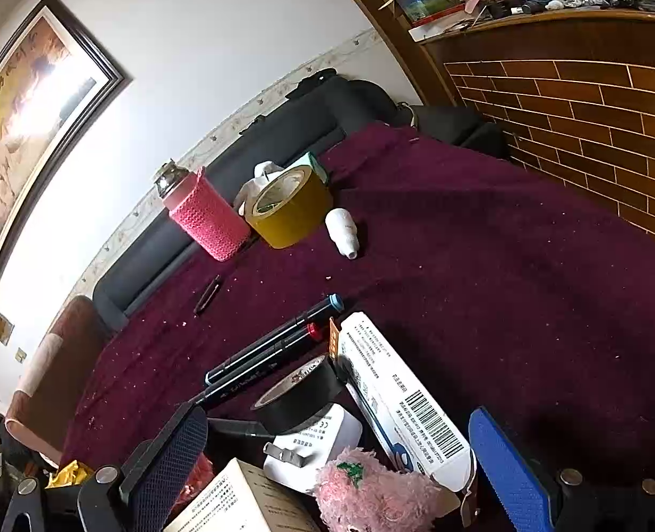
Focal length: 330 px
From where the picture was taken, the pink plush toy at pixel (374, 509) is about 0.10 meters away.
The range from the camera to the surface at (176, 90) is 1.37 meters.
The distance separating the surface at (185, 129) and the surface at (176, 90) is roughly 0.22 meters.
Looking through the camera, the surface at (239, 224) is about 0.50 meters away.
